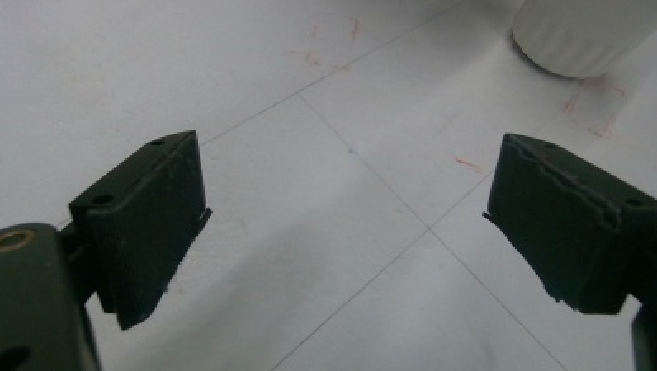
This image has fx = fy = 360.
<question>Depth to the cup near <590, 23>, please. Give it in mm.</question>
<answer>177</answer>
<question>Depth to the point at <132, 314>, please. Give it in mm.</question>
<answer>70</answer>
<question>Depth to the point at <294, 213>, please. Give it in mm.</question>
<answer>152</answer>
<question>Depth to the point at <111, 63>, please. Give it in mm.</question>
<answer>176</answer>
